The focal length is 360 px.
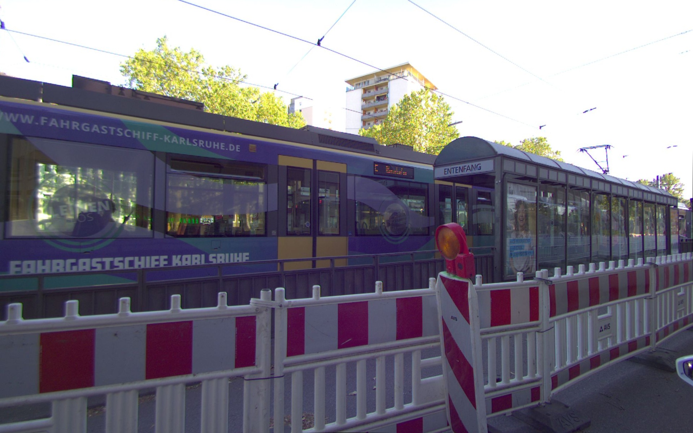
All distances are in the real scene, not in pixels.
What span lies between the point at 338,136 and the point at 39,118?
4.82 metres

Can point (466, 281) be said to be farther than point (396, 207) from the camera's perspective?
No

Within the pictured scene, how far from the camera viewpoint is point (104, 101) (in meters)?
5.16

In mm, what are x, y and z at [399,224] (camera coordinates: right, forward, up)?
(1169, 8209, -112)

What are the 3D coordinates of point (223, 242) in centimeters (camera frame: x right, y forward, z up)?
(-209, 591, -37)

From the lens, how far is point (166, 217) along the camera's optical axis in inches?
214

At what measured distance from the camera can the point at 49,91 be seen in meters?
4.85

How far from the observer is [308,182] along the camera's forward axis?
31.5 ft

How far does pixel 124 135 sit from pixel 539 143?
241 feet

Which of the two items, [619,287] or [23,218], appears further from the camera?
[23,218]

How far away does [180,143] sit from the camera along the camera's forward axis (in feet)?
18.1

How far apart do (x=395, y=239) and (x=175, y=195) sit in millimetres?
4649

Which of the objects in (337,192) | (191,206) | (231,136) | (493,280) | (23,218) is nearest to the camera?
(23,218)

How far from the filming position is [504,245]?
22.3ft

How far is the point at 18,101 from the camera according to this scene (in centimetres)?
448

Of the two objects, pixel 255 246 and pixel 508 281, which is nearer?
pixel 255 246

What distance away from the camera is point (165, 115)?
5.61 m

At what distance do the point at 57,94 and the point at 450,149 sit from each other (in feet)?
22.0

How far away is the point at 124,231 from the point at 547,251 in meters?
13.8

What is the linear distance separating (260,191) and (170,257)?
178 cm

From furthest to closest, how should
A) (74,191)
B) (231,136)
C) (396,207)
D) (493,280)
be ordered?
(396,207), (493,280), (231,136), (74,191)

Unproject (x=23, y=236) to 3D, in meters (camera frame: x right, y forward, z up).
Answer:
(-4.10, 4.48, -0.21)

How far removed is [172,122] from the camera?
18.1 feet
